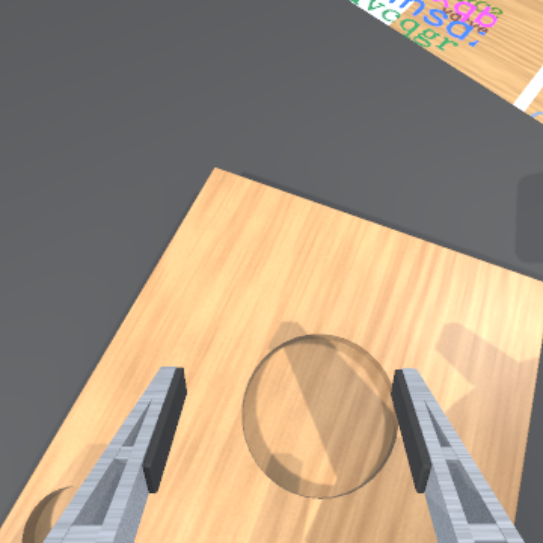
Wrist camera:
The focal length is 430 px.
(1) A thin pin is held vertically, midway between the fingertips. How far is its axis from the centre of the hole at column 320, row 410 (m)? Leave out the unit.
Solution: 0.010
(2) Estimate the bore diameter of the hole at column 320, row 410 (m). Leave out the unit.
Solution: 0.048
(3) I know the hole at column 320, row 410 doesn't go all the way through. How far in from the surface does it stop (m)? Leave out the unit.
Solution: 0.006
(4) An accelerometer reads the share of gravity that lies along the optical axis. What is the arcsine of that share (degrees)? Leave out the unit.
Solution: 66
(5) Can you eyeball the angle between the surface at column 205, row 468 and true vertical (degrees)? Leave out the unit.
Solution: 90
